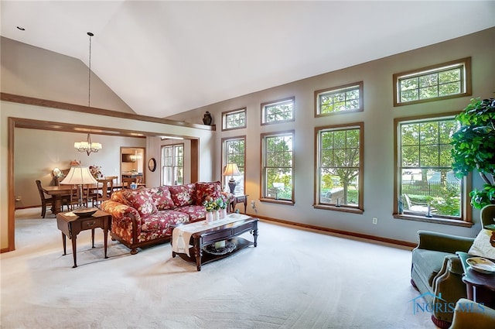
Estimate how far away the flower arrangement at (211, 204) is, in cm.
356.6
